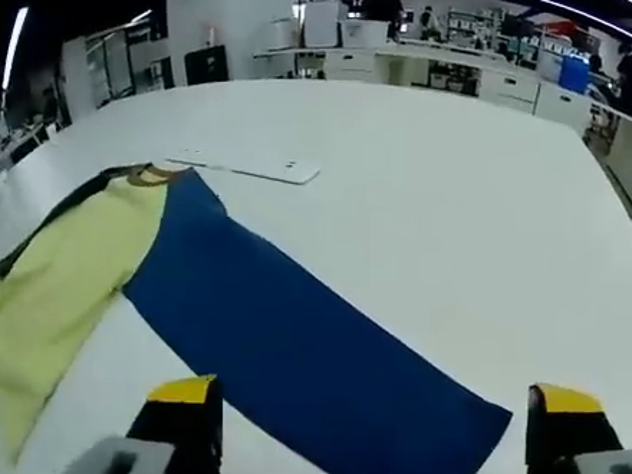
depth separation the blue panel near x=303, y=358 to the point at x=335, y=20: 172.0 centimeters.
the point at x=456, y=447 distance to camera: 12.5 centimeters.
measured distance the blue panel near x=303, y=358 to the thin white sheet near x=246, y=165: 29.5 centimeters.
